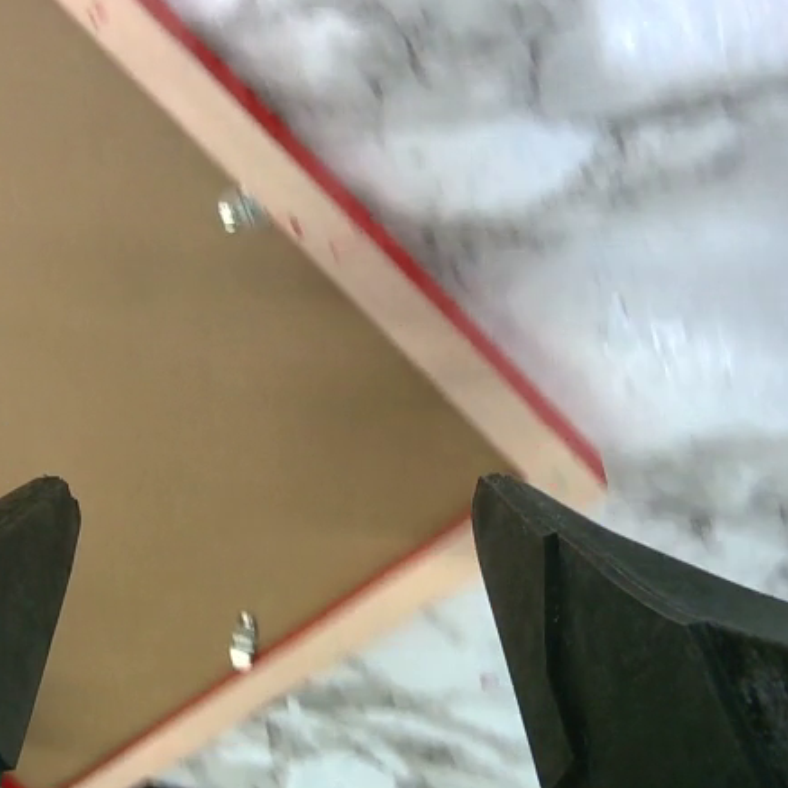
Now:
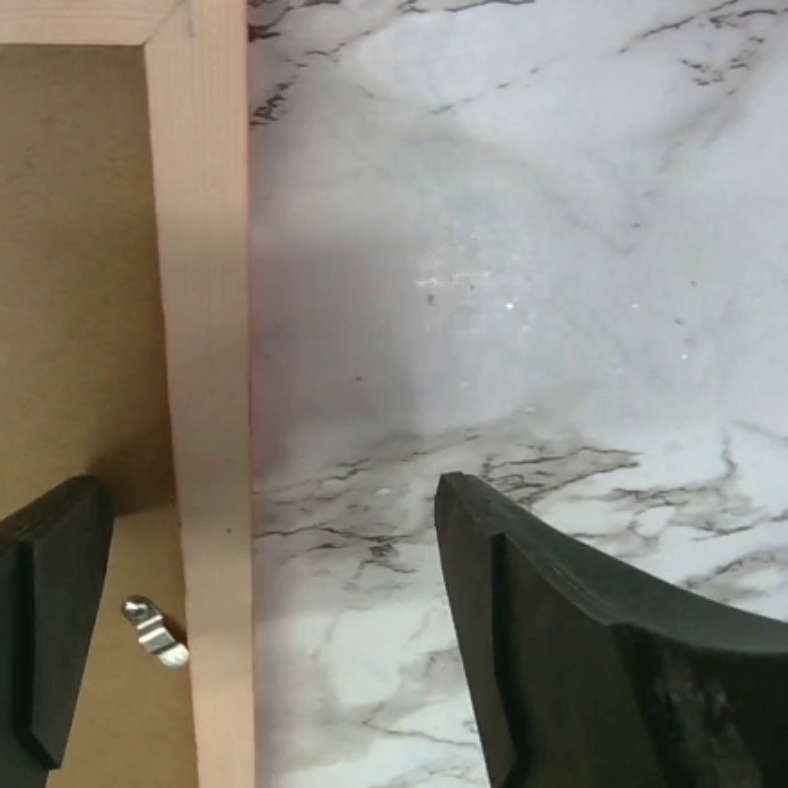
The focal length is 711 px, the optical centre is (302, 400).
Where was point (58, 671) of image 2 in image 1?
on the gripper
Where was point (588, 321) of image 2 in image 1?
out of view
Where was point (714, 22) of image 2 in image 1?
out of view
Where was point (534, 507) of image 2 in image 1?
out of view
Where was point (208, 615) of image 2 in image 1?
hidden
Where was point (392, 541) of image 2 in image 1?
[706, 520]
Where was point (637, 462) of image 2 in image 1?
out of view
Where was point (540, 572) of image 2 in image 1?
on the gripper
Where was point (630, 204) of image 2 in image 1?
out of view
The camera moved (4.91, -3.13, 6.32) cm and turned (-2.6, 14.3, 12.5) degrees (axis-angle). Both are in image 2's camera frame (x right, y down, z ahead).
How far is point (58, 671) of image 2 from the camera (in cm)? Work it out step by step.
Same point in image 1: it moves with the camera, so can't triangulate
Estimated depth ≈ 11.7 cm
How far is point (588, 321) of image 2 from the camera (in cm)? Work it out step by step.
Same point in image 1: out of view, so can't triangulate
Estimated depth ≈ 15.6 cm
